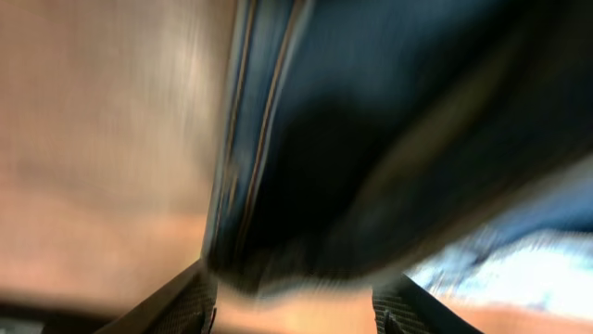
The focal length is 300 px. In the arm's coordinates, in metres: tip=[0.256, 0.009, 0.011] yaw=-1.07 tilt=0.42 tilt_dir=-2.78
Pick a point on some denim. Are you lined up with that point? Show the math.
Denim: pixel (409, 110)
Spot straight below the gripper: (298, 233)
Error right in the picture ≈ 0.023 m
Error up in the picture ≈ 0.054 m
Picture right, in the arm's axes = (cos(yaw), sin(yaw)) = (cos(-1.07), sin(-1.07)) = (0.480, -0.877)
Picture up, in the arm's axes = (-sin(yaw), cos(yaw)) = (0.877, 0.480)
Move = error right * picture right + error up * picture up = 0.023 * (0.480, -0.877) + 0.054 * (0.877, 0.480) = (0.058, 0.006) m
Goal = tip + move = (0.256, 0.009) + (0.058, 0.006) = (0.314, 0.015) m
Distance to move = sqrt(0.058^2 + 0.006^2) = 0.058 m
Lined up (within 0.02 m)? 0.058 >= 0.02, so no
